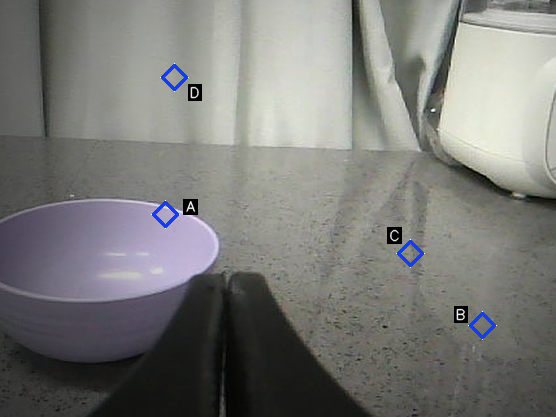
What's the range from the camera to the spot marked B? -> Relative to the camera, the spot marked B sits at a depth of 0.432 m.
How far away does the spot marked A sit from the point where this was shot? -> The distance between the lens and the spot marked A is 0.407 m.
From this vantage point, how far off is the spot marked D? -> From where the picture was taken, the spot marked D is about 0.769 m away.
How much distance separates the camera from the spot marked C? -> The distance between the camera and the spot marked C comes out to 0.527 m.
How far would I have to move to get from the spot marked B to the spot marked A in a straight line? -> The estimated distance from the spot marked A to the spot marked B is 0.213 m.
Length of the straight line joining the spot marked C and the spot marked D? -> As the crow flies, the spot marked C to the spot marked D is 0.385 m.
